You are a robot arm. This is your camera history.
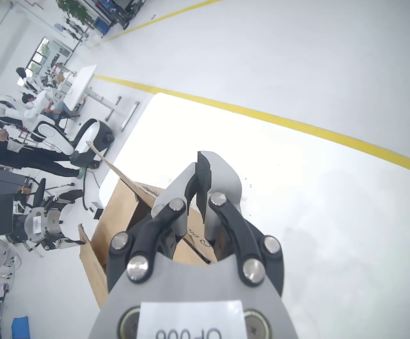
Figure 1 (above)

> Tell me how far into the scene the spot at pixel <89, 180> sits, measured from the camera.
Somewhere near 2.2 m.
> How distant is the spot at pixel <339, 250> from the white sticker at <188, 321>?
roughly 0.3 m
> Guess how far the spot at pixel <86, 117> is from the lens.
The depth is 3.1 m.
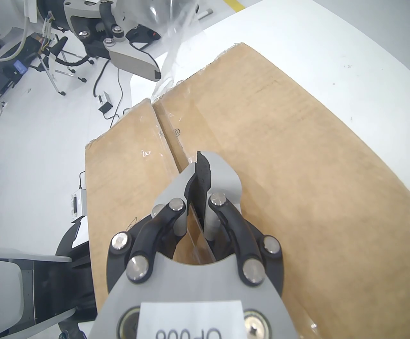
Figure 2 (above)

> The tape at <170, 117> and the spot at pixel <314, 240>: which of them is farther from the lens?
The tape at <170, 117>, I'd say.
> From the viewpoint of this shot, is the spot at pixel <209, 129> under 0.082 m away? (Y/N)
N
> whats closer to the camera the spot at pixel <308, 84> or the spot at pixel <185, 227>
The spot at pixel <185, 227> is closer.
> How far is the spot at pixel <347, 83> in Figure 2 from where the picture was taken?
Maybe 0.3 m.
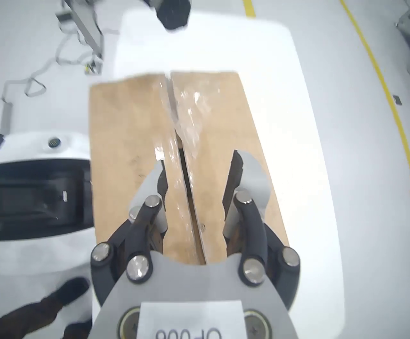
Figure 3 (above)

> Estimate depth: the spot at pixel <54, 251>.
0.5 m or so.
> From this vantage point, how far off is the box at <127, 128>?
That's 0.2 m.
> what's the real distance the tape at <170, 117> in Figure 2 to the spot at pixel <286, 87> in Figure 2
Around 0.1 m.
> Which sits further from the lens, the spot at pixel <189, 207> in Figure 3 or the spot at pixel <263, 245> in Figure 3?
the spot at pixel <189, 207> in Figure 3
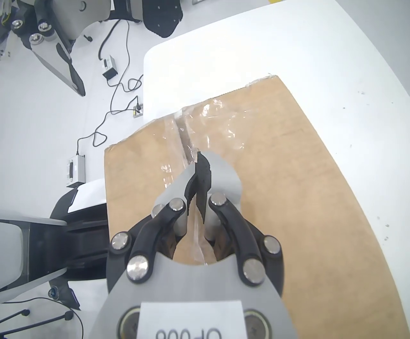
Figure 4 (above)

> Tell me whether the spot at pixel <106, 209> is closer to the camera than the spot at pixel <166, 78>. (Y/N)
N
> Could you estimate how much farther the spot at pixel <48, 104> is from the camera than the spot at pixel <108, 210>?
The spot at pixel <48, 104> is farther by 1.4 m.
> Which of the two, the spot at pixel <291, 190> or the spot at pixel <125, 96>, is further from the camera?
the spot at pixel <125, 96>
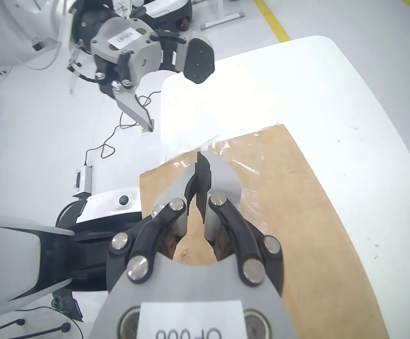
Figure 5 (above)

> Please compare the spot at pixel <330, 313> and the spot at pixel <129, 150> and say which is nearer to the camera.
It looks like the spot at pixel <330, 313> is nearer.
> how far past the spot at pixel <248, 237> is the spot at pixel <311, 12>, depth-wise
Around 1.2 m, I think.
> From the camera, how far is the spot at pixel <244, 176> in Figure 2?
0.1 m or so.
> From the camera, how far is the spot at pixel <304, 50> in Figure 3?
Roughly 1.4 m.
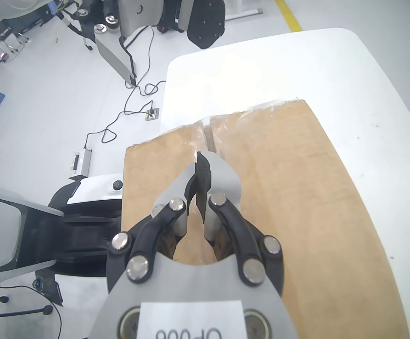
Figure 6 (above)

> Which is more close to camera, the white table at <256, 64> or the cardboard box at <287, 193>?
It looks like the cardboard box is nearer.
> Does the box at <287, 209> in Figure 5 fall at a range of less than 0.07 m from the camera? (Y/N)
N
